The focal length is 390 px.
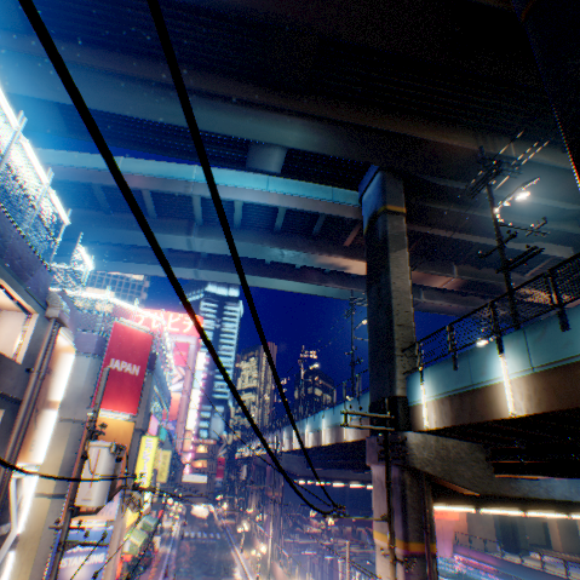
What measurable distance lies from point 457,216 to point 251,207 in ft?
47.0

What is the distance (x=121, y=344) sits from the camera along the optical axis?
1986 cm

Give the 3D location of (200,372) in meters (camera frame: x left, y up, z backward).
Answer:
(16.59, -15.10, -71.39)

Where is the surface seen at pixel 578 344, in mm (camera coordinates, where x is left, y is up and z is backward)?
(-7543, -1410, -10418)

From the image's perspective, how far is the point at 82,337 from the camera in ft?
62.1

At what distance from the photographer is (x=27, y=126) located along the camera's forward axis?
941 inches

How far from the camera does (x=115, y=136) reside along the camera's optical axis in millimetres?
24519

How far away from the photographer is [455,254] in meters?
33.1

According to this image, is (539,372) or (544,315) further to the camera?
(544,315)

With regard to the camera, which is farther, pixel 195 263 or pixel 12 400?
pixel 195 263

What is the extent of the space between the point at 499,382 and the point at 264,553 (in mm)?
30718

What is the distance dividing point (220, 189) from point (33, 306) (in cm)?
1793

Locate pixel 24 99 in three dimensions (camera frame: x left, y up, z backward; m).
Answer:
(15.36, 11.04, -21.78)

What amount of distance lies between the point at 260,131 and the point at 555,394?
1808cm

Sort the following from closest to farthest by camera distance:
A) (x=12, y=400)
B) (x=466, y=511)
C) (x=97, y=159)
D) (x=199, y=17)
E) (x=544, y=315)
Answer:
(x=12, y=400) → (x=199, y=17) → (x=97, y=159) → (x=544, y=315) → (x=466, y=511)

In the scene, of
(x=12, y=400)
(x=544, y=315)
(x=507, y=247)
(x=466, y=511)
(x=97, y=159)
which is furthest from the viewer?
(x=466, y=511)

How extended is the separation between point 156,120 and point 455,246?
2431 cm

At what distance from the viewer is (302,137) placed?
21.7 metres

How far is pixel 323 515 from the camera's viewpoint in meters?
12.3

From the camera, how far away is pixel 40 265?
12.0 meters

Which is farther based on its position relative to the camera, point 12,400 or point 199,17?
point 199,17

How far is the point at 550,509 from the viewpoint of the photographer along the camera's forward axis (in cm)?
1881

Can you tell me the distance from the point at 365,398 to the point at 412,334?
18.5 feet
